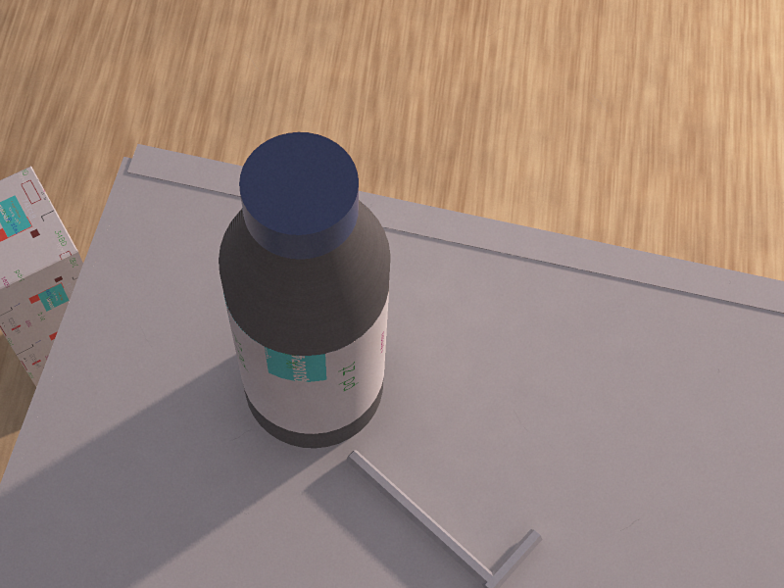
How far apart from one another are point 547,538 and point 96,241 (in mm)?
193

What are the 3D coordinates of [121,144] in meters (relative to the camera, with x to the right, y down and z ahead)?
(-0.232, -0.128, 1.081)

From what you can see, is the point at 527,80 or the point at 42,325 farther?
the point at 527,80

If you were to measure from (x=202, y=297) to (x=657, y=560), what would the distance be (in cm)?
18.1

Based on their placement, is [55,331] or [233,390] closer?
[233,390]

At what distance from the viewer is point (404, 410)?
43.6cm

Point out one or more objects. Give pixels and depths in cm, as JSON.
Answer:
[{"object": "bottle", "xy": [307, 292], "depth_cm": 33.4}]

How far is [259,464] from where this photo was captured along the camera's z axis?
42.6 centimetres

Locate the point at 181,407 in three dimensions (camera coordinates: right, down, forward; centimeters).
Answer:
(-7.2, 3.9, 43.4)

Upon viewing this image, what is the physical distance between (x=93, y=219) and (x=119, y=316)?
624 millimetres

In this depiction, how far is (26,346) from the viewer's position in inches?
33.98

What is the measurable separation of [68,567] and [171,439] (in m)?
0.053

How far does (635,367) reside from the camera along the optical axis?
0.445m

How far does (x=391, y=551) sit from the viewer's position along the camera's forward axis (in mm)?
415

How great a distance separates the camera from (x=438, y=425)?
1.424 feet

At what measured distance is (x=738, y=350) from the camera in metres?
0.449

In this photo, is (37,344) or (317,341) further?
(37,344)

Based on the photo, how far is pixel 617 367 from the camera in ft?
1.461
